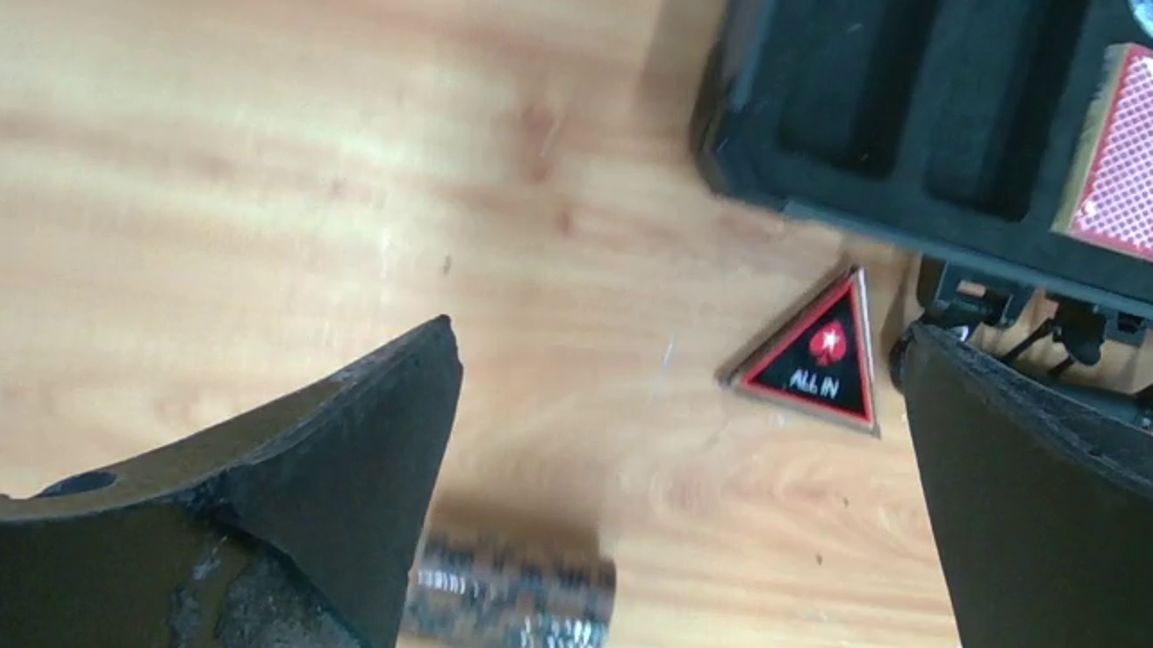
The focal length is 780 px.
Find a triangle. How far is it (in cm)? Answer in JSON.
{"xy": [809, 372], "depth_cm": 30.0}
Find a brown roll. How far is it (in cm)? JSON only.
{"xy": [512, 596], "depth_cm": 25.4}
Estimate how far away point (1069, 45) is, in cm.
25.7
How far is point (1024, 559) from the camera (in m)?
0.10
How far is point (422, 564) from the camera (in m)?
0.25
